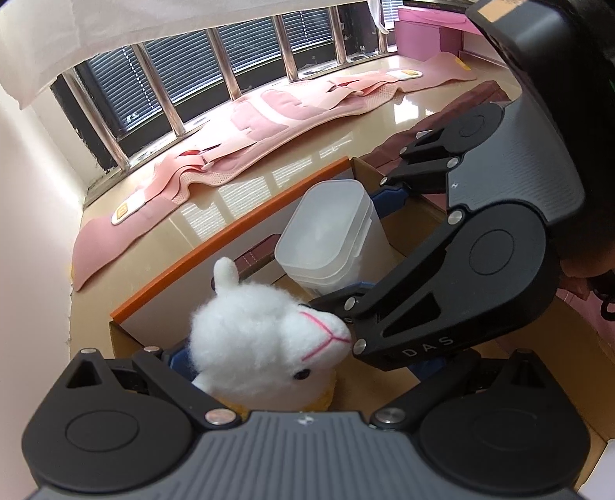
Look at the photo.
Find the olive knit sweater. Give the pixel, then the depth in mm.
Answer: No olive knit sweater in view, so I can't say.
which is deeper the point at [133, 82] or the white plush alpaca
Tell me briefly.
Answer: The point at [133, 82] is more distant.
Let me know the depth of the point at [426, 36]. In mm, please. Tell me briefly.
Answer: Estimated at 490 millimetres.
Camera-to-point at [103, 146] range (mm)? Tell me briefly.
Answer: I'd say 500 millimetres.
